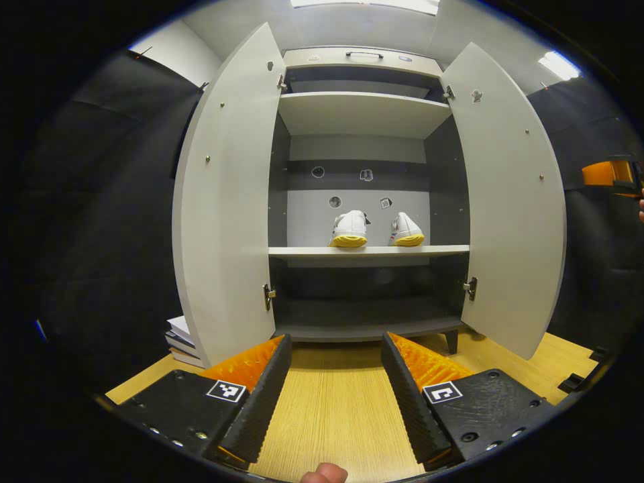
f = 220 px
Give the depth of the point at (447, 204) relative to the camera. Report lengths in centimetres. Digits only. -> 55.1
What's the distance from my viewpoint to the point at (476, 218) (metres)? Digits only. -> 0.395
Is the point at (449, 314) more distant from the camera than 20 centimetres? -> Yes.
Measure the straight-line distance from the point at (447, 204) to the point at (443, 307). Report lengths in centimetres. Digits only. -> 37.3
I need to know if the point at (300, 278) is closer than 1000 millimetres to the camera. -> Yes.
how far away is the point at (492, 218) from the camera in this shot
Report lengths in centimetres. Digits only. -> 33.6
